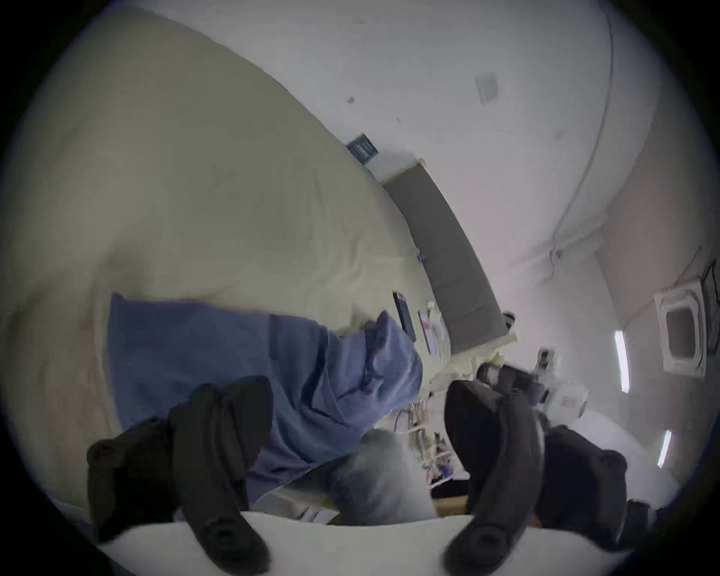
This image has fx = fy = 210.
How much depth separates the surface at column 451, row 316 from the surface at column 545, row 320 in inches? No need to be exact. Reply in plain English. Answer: Estimated 76in.
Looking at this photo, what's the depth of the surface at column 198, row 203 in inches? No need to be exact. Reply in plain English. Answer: Approximately 7in.
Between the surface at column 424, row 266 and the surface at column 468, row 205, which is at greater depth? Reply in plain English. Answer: The farther one is the surface at column 468, row 205.
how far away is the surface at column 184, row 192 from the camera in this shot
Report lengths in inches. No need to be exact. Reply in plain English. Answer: Somewhere near 6in.
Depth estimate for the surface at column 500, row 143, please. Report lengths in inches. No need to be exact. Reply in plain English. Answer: I'd estimate 46in.
